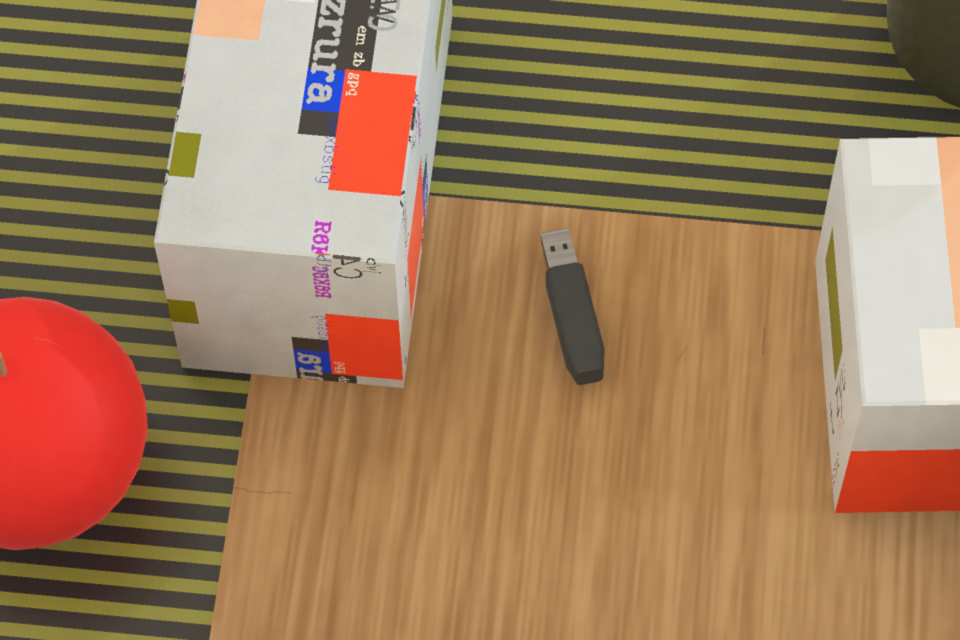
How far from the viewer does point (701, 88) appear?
2.748ft

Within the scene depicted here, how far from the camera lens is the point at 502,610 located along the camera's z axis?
0.765 metres

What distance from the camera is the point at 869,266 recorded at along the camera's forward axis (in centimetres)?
73.3

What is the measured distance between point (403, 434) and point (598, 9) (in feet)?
0.483

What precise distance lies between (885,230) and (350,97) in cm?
14.1

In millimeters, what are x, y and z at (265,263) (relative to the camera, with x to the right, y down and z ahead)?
(-54, -14, 737)

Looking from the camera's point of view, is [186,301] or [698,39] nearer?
[186,301]

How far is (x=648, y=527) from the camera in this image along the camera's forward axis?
2.544 feet

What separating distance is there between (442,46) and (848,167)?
0.135m

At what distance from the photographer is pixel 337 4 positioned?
763mm

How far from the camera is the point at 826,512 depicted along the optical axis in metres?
0.777

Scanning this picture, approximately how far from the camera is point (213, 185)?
2.425 ft

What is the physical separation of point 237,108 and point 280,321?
5.8 centimetres

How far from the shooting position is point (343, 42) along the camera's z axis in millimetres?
758

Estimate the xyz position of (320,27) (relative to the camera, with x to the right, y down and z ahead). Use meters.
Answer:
(-0.042, -0.076, 0.760)

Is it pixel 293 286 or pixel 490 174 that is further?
pixel 490 174

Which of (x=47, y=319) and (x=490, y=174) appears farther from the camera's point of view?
(x=490, y=174)

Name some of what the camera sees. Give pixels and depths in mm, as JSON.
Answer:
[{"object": "plug", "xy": [572, 308], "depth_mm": 792}]
